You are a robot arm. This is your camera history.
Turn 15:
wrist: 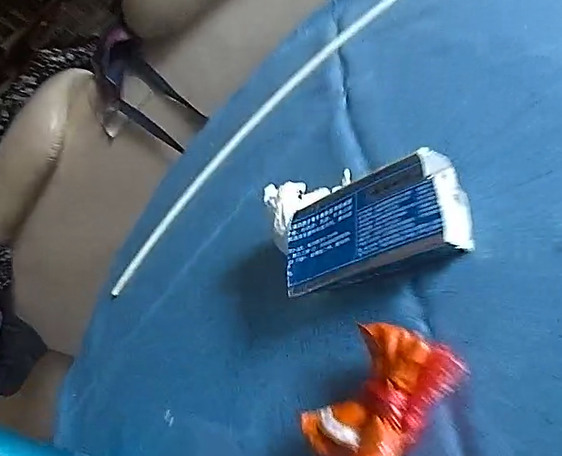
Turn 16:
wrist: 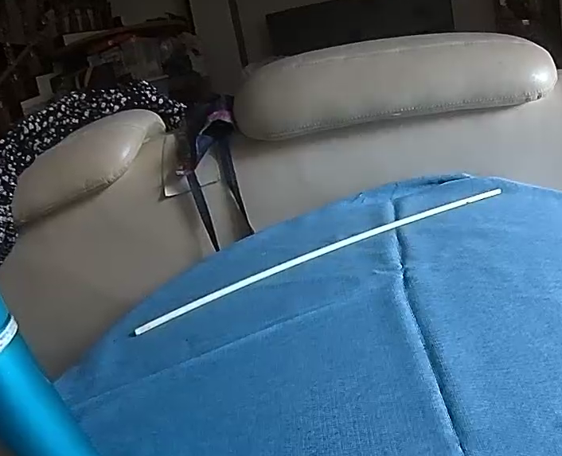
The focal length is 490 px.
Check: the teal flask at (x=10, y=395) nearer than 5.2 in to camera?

no

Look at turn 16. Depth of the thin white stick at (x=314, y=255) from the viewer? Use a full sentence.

The camera is separated from the thin white stick at (x=314, y=255) by 25.7 in.

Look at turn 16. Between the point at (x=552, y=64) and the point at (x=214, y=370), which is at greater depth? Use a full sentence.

Checking the point at (x=552, y=64) against the point at (x=214, y=370), the farther from the camera turns out to be the point at (x=552, y=64).

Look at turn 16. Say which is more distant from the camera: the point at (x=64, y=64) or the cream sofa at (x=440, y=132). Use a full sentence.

From the camera's viewpoint, the farther of the point at (x=64, y=64) and the cream sofa at (x=440, y=132) is the point at (x=64, y=64).

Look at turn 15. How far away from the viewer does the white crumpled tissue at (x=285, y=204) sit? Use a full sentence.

The white crumpled tissue at (x=285, y=204) has a depth from the camera of 11.3 in.

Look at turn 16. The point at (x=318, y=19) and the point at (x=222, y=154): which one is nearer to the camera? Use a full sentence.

The nearer to the camera, of the point at (x=318, y=19) and the point at (x=222, y=154), is the point at (x=222, y=154).

